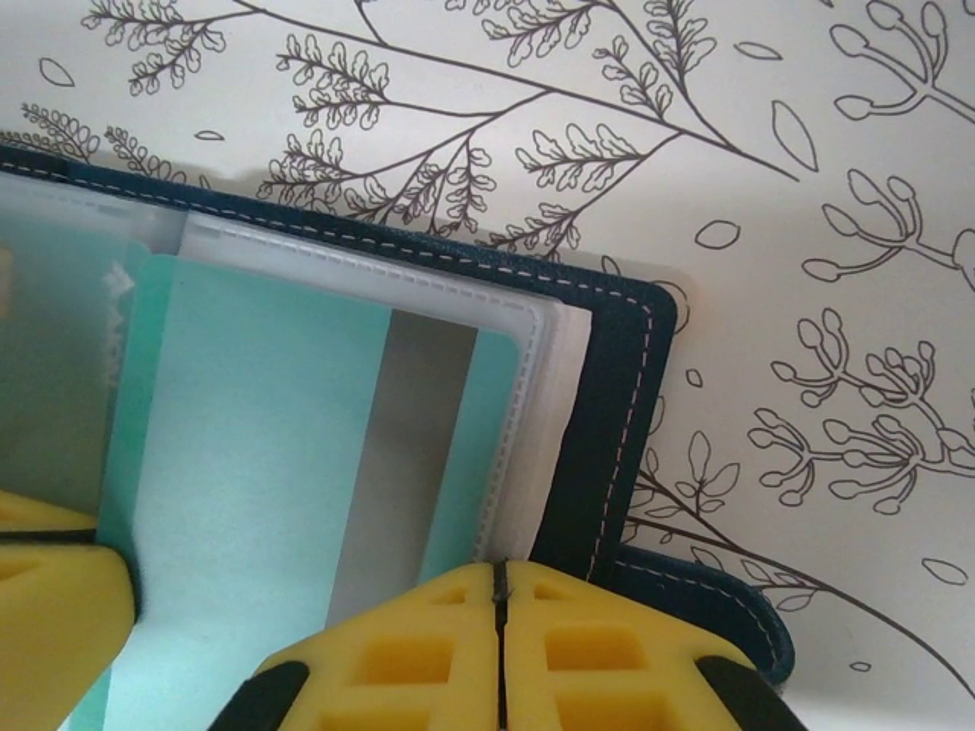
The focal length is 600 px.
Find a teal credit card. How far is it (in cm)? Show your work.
Pixel: (306, 434)
Edge pixels: (104, 491), (470, 555)
Size in pixels = √((470 - 104)² + (555 - 491)²) = 372 px
True size ≈ 5.8 cm
Depth = focal length · true size / size in pixels = 600 · 5.8 / 372 = 9.4 cm
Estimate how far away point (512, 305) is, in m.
0.086
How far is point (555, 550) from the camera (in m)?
0.092
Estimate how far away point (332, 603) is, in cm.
9.3
